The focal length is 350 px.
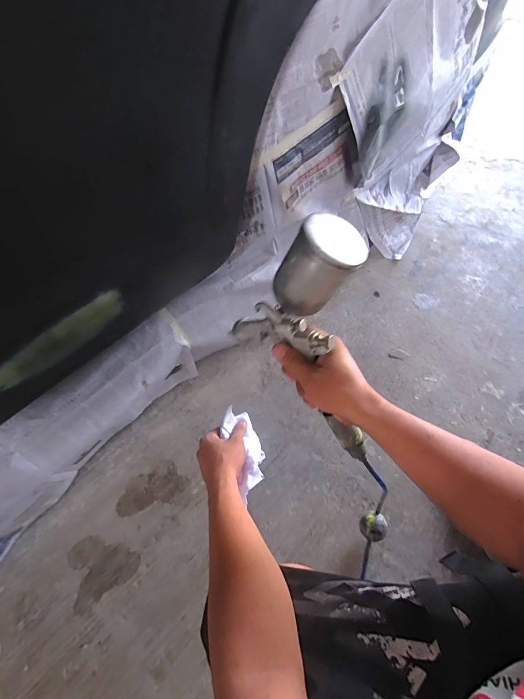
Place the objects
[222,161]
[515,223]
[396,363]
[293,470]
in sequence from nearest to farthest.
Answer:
[222,161]
[293,470]
[396,363]
[515,223]

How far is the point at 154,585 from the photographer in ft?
2.540

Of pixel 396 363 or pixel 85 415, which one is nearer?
pixel 85 415

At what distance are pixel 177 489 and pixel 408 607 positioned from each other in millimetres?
616

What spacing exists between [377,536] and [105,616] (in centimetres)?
59.0

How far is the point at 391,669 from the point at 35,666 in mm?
735

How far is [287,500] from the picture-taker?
0.835 metres

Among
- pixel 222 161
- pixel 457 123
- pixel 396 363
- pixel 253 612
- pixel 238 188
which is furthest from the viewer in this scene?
pixel 457 123

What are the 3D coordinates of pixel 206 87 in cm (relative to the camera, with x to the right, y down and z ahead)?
(-7.9, -38.4, 52.4)

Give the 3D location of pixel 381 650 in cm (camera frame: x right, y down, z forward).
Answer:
(13.2, 33.0, 37.5)

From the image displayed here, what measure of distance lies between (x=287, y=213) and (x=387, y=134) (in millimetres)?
331

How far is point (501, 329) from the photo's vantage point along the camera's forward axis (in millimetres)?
1012

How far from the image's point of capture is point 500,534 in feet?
1.102

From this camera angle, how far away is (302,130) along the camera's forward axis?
674 millimetres

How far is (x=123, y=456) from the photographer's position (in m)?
0.952

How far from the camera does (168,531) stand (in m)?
0.828

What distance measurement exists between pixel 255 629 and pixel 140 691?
53.1 centimetres

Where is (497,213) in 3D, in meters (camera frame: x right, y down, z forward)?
(0.888, -0.512, 1.274)

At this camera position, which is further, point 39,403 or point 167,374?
point 167,374

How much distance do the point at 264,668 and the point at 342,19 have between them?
90.0 centimetres

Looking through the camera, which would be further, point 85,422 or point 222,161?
point 85,422

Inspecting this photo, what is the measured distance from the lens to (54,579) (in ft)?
2.638

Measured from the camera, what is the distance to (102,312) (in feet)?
2.098
